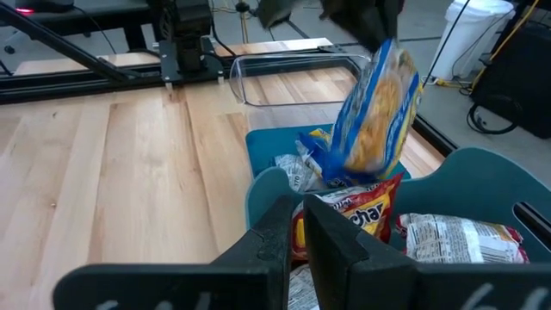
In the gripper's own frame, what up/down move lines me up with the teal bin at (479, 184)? Down by 7.5 cm.
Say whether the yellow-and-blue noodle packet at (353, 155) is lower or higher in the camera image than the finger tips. Higher.
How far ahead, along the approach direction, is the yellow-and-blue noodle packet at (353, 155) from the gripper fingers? Approximately 17.0 cm.
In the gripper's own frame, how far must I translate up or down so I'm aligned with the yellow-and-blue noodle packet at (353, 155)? Down by 4.3 cm.
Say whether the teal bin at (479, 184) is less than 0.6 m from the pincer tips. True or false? True.
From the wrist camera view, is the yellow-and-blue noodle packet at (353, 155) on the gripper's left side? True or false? False.
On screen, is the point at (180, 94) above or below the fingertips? Above.
